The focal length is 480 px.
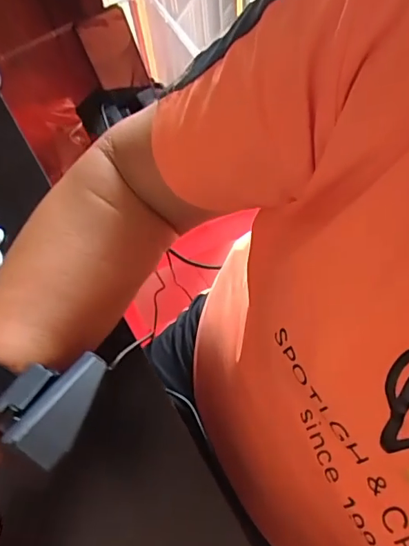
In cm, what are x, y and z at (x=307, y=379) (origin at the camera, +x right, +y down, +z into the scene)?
(5.4, 5.6, 24.9)

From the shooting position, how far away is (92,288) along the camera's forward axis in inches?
11.19

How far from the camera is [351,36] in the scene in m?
0.175

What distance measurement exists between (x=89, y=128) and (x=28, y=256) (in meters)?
0.530

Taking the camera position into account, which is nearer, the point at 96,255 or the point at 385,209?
the point at 385,209

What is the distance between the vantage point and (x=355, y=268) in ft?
0.696

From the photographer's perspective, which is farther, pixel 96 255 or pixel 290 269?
pixel 96 255

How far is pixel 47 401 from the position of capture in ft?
0.807

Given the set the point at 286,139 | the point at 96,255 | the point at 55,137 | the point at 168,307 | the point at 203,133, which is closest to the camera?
the point at 286,139

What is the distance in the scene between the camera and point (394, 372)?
0.679 ft

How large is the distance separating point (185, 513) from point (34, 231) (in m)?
0.241

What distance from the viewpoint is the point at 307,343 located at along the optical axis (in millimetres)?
244

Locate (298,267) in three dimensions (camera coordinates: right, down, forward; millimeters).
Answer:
(48, -3, 246)

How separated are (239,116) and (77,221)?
11.7 cm

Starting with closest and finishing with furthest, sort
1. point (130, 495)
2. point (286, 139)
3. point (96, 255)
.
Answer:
point (286, 139) → point (96, 255) → point (130, 495)

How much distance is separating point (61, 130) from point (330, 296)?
625mm

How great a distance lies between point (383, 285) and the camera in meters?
0.205

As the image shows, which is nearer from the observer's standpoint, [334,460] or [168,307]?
[334,460]

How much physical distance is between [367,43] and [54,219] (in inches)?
7.67

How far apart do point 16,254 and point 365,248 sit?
0.192 m

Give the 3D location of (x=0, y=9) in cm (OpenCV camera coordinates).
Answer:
(-28.1, -36.3, 69.3)

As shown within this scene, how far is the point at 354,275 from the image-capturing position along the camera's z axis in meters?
0.214

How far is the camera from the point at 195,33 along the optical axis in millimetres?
996
